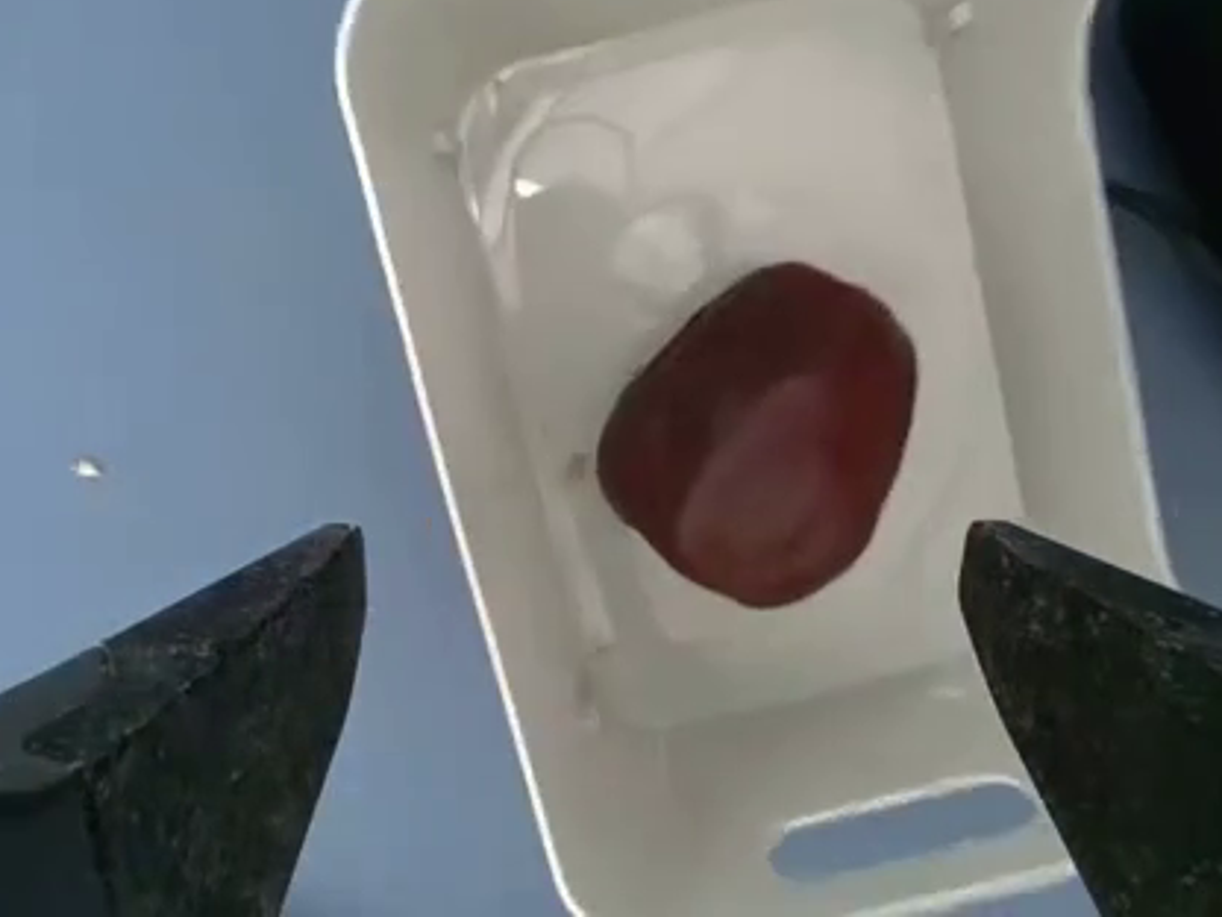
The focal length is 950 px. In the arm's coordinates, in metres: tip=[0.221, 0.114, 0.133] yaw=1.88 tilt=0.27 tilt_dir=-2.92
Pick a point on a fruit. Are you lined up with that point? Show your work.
Fruit: at (765, 433)
Where the gripper would land: (643, 448)
Gap right in the image ≈ 0.024 m
Gap up in the image ≈ 0.005 m
Image right, in the arm's axes = (cos(yaw), sin(yaw)) = (cos(1.88), sin(1.88)) = (-0.304, 0.953)
Image up, in the arm's axes = (-sin(yaw), cos(yaw)) = (-0.953, -0.304)
Move = gap right × image right + gap up × image up = 0.024 × (-0.304, 0.953) + 0.005 × (-0.953, -0.304) = (-0.012, 0.021) m
Goal = tip + move = (0.221, 0.114) + (-0.012, 0.021) = (0.209, 0.135) m
Length of the move = √((-0.012)² + 0.021²) = 0.024 m
Lined up (within 0.02 m)? 0.024 ≥ 0.02, so no
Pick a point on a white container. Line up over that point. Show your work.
White container: at (427, 63)
Where the gripper would land: (643, 448)
Gap right in the image ≈ -0.045 m
Gap up in the image ≈ 0.082 m
Image right, in the arm's axes = (cos(yaw), sin(yaw)) = (cos(1.88), sin(1.88)) = (-0.304, 0.953)
Image up, in the arm's axes = (-sin(yaw), cos(yaw)) = (-0.953, -0.304)
Move = gap right × image right + gap up × image up = -0.045 × (-0.304, 0.953) + 0.082 × (-0.953, -0.304) = (-0.064, -0.068) m
Goal = tip + move = (0.221, 0.114) + (-0.064, -0.068) = (0.157, 0.046) m
Length of the move = √((-0.064)² + (-0.068)²) = 0.093 m
Lined up already (within 0.02 m)? 0.093 ≥ 0.02, so no
